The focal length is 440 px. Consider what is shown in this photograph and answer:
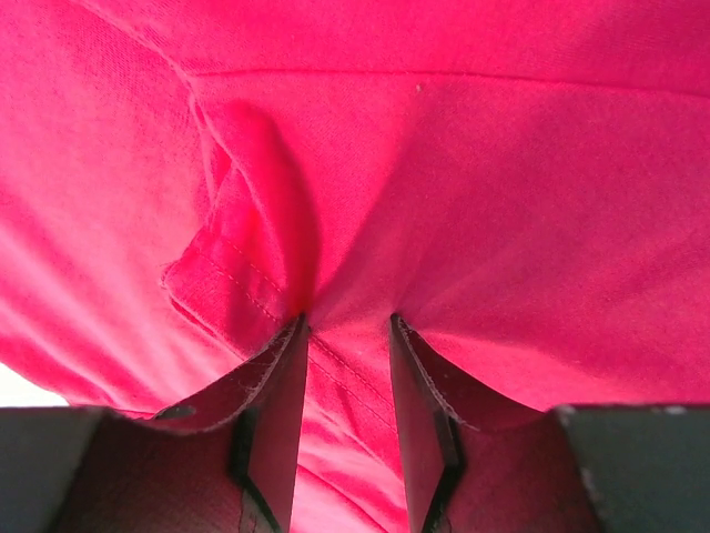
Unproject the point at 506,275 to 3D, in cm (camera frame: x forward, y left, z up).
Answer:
(12.3, -4.4, -0.2)

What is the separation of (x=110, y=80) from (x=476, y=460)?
0.133m

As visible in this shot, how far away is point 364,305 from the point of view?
0.140 meters

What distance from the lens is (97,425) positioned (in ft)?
0.111

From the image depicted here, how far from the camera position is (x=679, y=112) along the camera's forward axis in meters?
0.094

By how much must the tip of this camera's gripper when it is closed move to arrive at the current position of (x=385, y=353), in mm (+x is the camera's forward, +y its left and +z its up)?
(4, -13, -10)

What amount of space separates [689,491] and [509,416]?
41 mm

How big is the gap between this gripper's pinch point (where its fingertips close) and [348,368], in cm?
2.0

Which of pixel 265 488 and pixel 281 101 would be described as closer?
pixel 265 488

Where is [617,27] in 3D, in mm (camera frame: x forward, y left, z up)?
(87, -54, 49)

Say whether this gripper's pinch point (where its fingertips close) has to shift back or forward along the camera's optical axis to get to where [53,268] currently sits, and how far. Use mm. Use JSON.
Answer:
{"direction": "forward", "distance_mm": 21}

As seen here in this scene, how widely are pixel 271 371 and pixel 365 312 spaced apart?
0.050 m

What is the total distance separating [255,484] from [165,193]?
0.101 m

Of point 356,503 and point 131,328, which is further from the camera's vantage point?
point 356,503

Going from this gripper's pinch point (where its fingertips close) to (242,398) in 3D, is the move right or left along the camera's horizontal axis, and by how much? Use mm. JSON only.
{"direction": "left", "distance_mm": 19}

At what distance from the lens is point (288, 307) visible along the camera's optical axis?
0.146 metres

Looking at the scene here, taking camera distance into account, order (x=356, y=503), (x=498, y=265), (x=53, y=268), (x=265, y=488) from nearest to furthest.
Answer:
(x=265, y=488)
(x=498, y=265)
(x=53, y=268)
(x=356, y=503)

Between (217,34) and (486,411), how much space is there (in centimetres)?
10.3

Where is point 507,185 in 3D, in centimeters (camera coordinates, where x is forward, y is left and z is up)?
(11.2, -4.0, 2.1)

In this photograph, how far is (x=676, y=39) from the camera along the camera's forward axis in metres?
0.086

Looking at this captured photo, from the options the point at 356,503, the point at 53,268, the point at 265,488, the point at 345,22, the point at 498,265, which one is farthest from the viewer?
the point at 356,503

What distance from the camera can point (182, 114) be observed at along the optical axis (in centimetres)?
12.2

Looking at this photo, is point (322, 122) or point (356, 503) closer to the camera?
point (322, 122)

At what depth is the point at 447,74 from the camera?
0.327 ft

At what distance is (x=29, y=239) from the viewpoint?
164mm

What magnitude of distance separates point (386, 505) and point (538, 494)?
188mm

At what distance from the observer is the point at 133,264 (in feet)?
0.524
